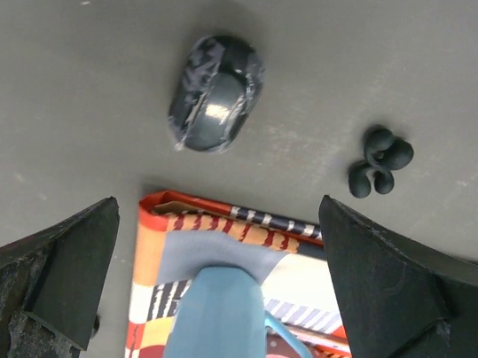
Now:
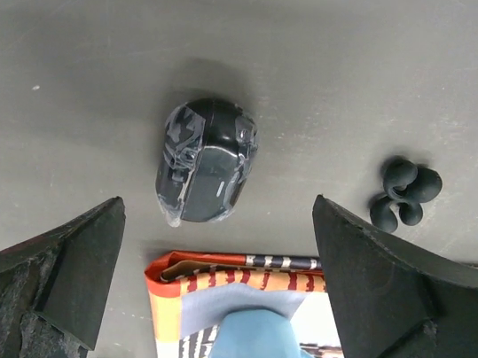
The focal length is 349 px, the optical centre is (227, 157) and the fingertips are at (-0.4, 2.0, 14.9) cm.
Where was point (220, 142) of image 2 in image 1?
[232, 73]
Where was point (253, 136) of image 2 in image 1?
[260, 72]
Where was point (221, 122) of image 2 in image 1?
[236, 58]
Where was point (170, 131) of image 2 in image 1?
[192, 56]
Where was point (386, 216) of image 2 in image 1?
[361, 180]
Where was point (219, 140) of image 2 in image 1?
[232, 71]
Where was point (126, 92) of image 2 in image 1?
[160, 20]
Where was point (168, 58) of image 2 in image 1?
out of view
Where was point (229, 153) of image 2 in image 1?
[238, 84]
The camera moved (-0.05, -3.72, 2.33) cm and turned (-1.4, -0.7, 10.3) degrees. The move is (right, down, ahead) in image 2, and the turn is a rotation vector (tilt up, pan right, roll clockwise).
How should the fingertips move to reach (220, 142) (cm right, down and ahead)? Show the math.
Same point in image 1: (232, 73)
Lens distortion: small
Corrected for the turn = (232, 73) rotated by (1.4, 0.7, -10.3) degrees = (220, 64)
Parallax in y = 64 - 142 = -78 px
Pixels from centre = 64 - 157 = -93 px
Depth = (focal length · move down - pixels from centre · move ahead) / parallax = (349 · (-3.72) - (-93) · 2.33) / (-78) = (-1298.28 - (-216.69)) / (-78) = -1081.59 / (-78) = 13.9 cm
Right of the camera = (x - centre x) · depth / focal length = (220 - 227) · 13.9 / 349 = -0.3 cm
Down from the camera = (y - centre y) · depth / focal length = (142 - 157) · 13.9 / 349 = -0.6 cm
From the fingertips = (right, down, depth) - fingertips = (-0.3, -0.6, 13.9) - (-0.4, 2.0, 14.9) = (0.1, -2.6, -1.0) cm
Between the fingers? no
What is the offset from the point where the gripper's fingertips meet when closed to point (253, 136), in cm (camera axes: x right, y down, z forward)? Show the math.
Same point in image 1: (260, 72)
Lens distortion: small
Corrected for the turn = (260, 72) rotated by (1.4, 0.7, -10.3) degrees = (248, 58)
Parallax in y = 58 - 136 = -78 px
Pixels from centre = 58 - 157 = -99 px
Depth = (focal length · move down - pixels from centre · move ahead) / parallax = (349 · (-3.72) - (-99) · 2.33) / (-78) = (-1298.28 - (-230.67)) / (-78) = -1067.61 / (-78) = 13.7 cm
Right of the camera = (x - centre x) · depth / focal length = (253 - 227) · 13.7 / 349 = 1.0 cm
Down from the camera = (y - centre y) · depth / focal length = (136 - 157) · 13.7 / 349 = -0.8 cm
From the fingertips = (right, down, depth) - fingertips = (1.0, -0.8, 13.7) - (-0.4, 2.0, 14.9) = (1.4, -2.8, -1.2) cm
Between the fingers? no
